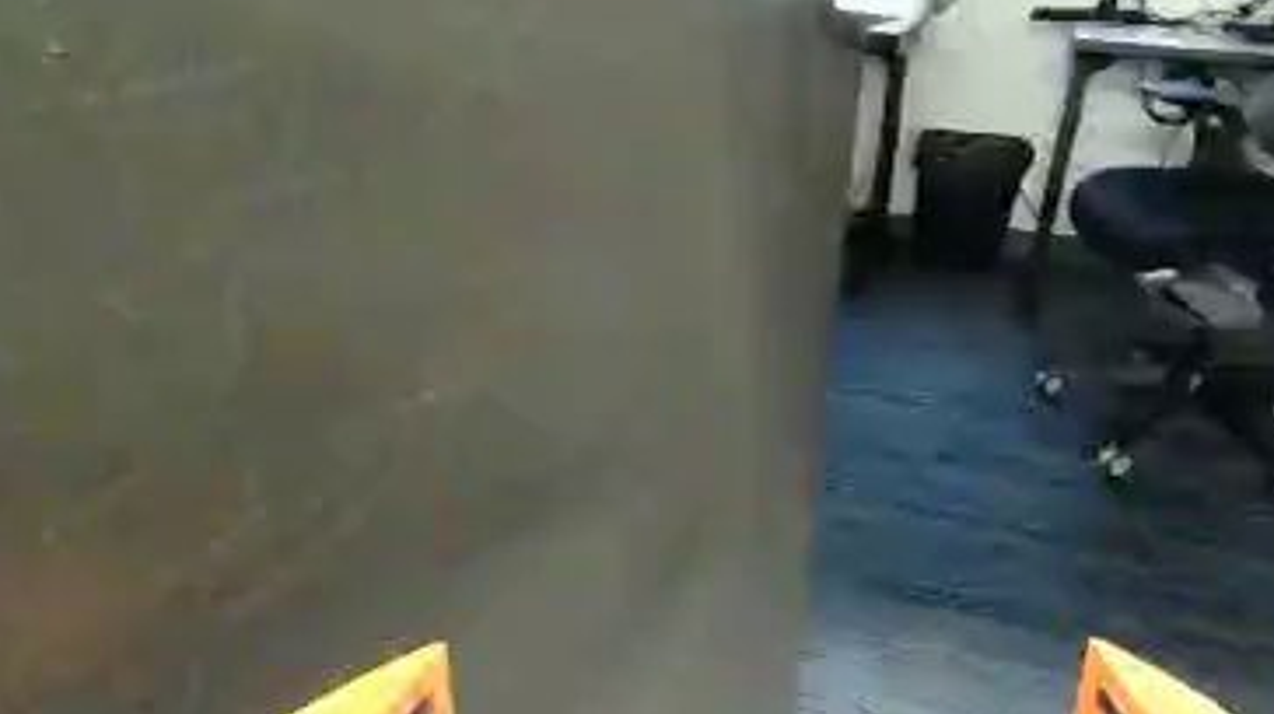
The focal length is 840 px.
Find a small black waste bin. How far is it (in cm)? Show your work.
Location: (967, 169)
Opposite edges: (919, 198), (1014, 202)
Apparent span = sqrt((1014 - 919)^2 + (202 - 198)^2) = 95 px
Real span: about 30.7 cm
Distance from the camera = focal length * real span / apparent span = 840 * 30.7 / 95 = 271.5 cm
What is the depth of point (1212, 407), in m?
2.044
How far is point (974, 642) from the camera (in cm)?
141.8
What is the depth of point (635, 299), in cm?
32.6
